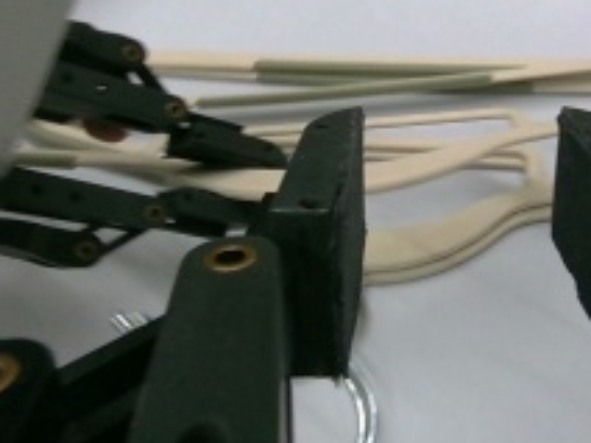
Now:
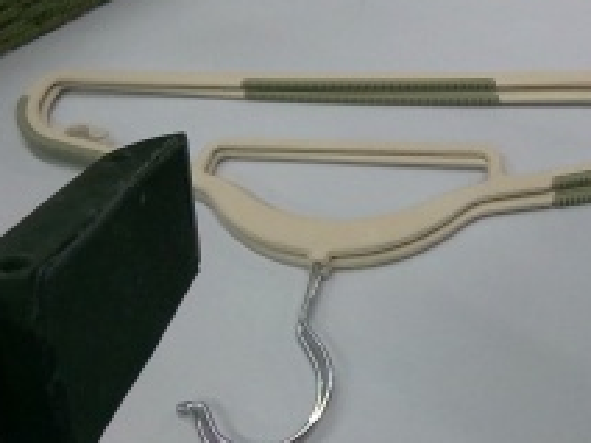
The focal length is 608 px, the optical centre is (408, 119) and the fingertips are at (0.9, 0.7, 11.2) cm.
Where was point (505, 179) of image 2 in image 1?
[545, 184]
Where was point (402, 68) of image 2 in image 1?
[426, 49]
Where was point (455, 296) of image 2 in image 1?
[498, 316]
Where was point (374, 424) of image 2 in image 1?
out of view
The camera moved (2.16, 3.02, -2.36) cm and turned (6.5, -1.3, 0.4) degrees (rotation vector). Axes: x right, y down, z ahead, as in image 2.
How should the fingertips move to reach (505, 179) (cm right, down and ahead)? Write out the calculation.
Same point in image 1: (545, 184)
Lens distortion: small
With the camera's turn undone = (545, 184) rotated by (-6.5, 1.3, -0.4) degrees = (563, 254)
Shift in y = 254 - 179 = 75 px
Pixels from centre = 254 - 119 = 135 px
Depth = (focal length × move down - pixels from centre × move ahead) / shift = (608 × 3.02 - 135 × (-2.36)) / 75 = (1836.16 - (-318.6)) / 75 = 2154.76 / 75 = 28.7 cm
Right of the camera = (x - centre x) × depth / focal length = (505 - 408) × 28.7 / 608 = 4.6 cm
Down from the camera = (y - centre y) × depth / focal length = (179 - 119) × 28.7 / 608 = 2.8 cm
From the fingertips = (right, down, depth) - fingertips = (4.6, 2.8, 28.7) - (0.9, 0.7, 11.2) = (3.7, 2.1, 17.5) cm
If I closed now, would that point be between the fingertips? no
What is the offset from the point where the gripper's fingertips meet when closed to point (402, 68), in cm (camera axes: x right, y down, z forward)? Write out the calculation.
Same point in image 1: (426, 49)
Lens distortion: small
With the camera's turn undone = (426, 49) rotated by (-6.5, 1.3, -0.4) degrees = (439, 118)
Shift in y = 118 - 68 = 50 px
Pixels from centre = 118 - 119 = -1 px
Depth = (focal length × move down - pixels from centre × move ahead) / shift = (608 × 3.02 - (-1) × (-2.36)) / 50 = (1836.16 - 2.36) / 50 = 1833.8 / 50 = 36.7 cm
Right of the camera = (x - centre x) × depth / focal length = (402 - 408) × 36.7 / 608 = -0.4 cm
Down from the camera = (y - centre y) × depth / focal length = (68 - 119) × 36.7 / 608 = -3.1 cm
From the fingertips = (right, down, depth) - fingertips = (-0.4, -3.1, 36.7) - (0.9, 0.7, 11.2) = (-1.3, -3.8, 25.5) cm
If I closed now, would that point be between the fingertips? no
